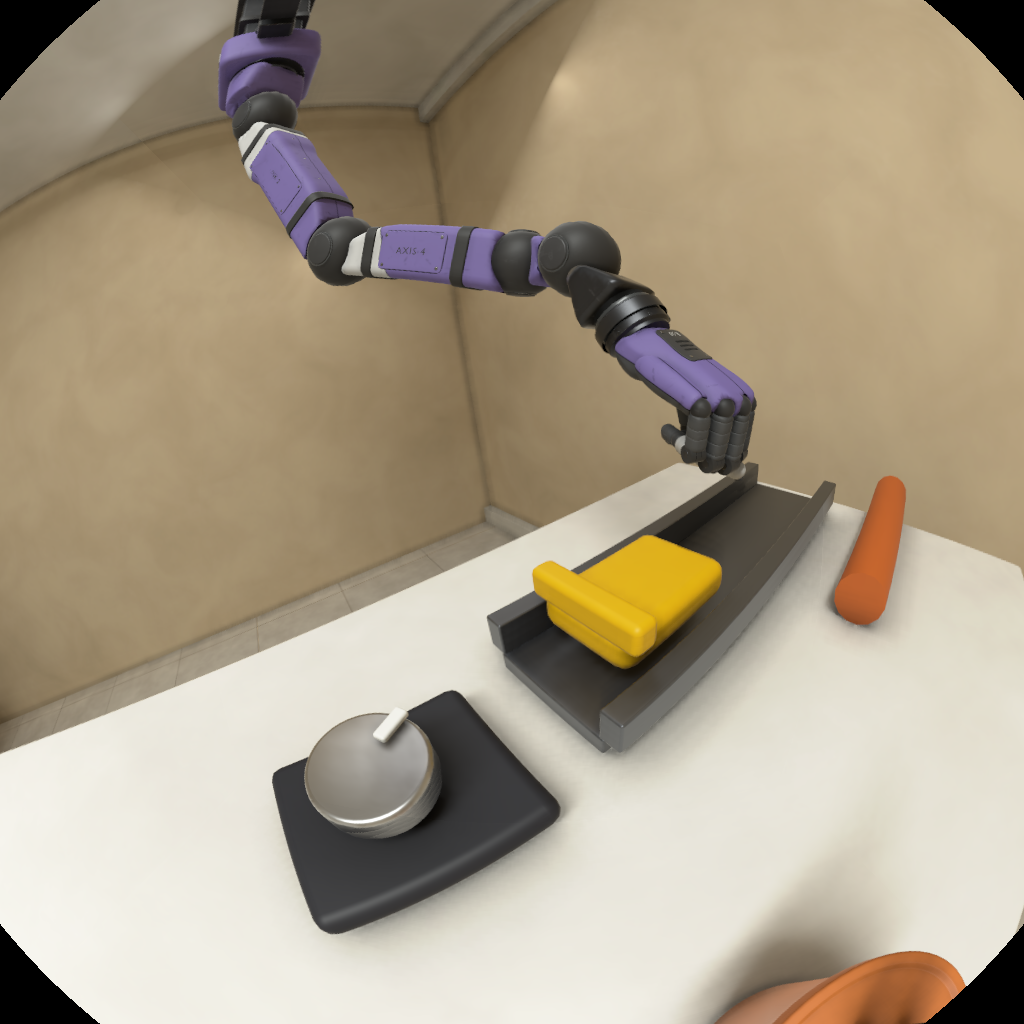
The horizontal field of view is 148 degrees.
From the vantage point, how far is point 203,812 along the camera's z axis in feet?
0.581

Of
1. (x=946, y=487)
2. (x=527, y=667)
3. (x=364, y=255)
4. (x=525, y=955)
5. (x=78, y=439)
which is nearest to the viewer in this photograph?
(x=525, y=955)

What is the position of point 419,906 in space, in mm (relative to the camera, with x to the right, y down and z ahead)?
(-52, 222, 139)

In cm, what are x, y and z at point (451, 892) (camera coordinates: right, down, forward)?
(-3.4, 21.5, 14.8)

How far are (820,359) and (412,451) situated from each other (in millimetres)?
1829

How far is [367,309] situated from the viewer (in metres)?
1.669

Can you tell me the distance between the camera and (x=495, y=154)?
3.997 feet

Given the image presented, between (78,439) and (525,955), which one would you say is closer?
(525,955)

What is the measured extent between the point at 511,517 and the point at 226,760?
6.507 feet

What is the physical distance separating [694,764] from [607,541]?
315 mm

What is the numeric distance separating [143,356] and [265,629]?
1.423m

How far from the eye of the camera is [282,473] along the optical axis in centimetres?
165.9

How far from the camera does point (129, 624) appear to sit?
1.289 metres

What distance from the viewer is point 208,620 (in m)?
1.566

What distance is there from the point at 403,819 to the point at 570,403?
1.503 metres

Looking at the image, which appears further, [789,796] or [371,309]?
[371,309]

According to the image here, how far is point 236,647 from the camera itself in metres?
1.498

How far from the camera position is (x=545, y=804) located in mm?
175

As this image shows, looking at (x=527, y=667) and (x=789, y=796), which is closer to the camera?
(x=789, y=796)

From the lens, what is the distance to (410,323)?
1.814m

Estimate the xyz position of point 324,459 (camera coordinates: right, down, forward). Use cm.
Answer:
(-90.9, -25.5, 176.4)

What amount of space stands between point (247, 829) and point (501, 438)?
1956mm

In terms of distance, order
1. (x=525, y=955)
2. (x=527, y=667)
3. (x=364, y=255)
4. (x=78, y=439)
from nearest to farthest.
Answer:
(x=525, y=955), (x=527, y=667), (x=364, y=255), (x=78, y=439)
